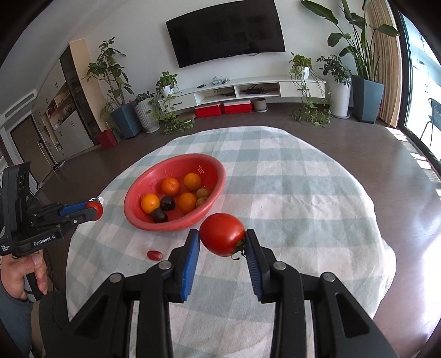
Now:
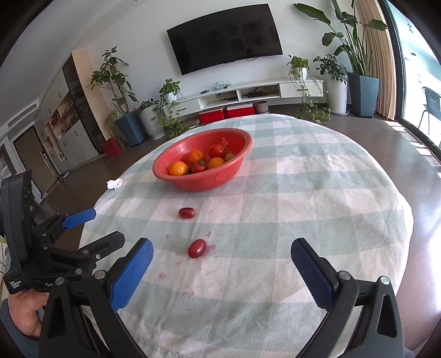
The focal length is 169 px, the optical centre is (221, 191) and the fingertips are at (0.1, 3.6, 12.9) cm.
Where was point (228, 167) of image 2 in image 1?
[194, 215]
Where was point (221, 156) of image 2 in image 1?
[193, 192]
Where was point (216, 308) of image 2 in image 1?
[173, 348]
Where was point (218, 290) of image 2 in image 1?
[175, 335]
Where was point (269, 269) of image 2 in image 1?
[220, 326]
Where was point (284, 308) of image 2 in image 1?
out of view
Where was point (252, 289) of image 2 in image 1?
[202, 340]
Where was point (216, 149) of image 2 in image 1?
[190, 181]
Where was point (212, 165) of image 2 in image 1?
[182, 203]
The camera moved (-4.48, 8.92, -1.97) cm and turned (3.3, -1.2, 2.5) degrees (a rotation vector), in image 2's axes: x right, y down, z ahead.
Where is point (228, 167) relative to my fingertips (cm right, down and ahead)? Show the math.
In image 1: (194, 215)
Lens distortion: small
With the camera's turn undone = (194, 215) rotated by (-3.3, 1.2, -2.5) degrees = (199, 226)
Shift in y = 226 - 167 = 59 px
Pixels from centre = 226 - 191 = 35 px
Depth = (focal length * move down - pixels from centre * move ahead) / shift = (169 * 8.92 - 35 * (-1.97)) / 59 = (1507.48 - (-68.95)) / 59 = 1576.43 / 59 = 26.7 cm
Right of the camera = (x - centre x) * depth / focal length = (228 - 221) * 26.7 / 169 = 1.1 cm
Down from the camera = (y - centre y) * depth / focal length = (167 - 191) * 26.7 / 169 = -3.8 cm
From the fingertips = (right, down, depth) - fingertips = (1.1, -3.8, 26.7) - (0.1, 3.6, 12.9) = (1.0, -7.4, 13.8) cm
Between the fingers? no
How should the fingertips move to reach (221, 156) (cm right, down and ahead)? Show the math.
In image 1: (193, 192)
Lens distortion: small
With the camera's turn undone = (193, 192) rotated by (-3.3, 1.2, -2.5) degrees = (197, 203)
Shift in y = 203 - 156 = 47 px
Pixels from centre = 203 - 191 = 12 px
Depth = (focal length * move down - pixels from centre * move ahead) / shift = (169 * 8.92 - 12 * (-1.97)) / 47 = (1507.48 - (-23.64)) / 47 = 1531.12 / 47 = 32.6 cm
Right of the camera = (x - centre x) * depth / focal length = (221 - 221) * 32.6 / 169 = 0.0 cm
Down from the camera = (y - centre y) * depth / focal length = (156 - 191) * 32.6 / 169 = -6.8 cm
From the fingertips = (right, down, depth) - fingertips = (0.0, -6.8, 32.6) - (0.1, 3.6, 12.9) = (-0.1, -10.4, 19.7) cm
Between the fingers? no
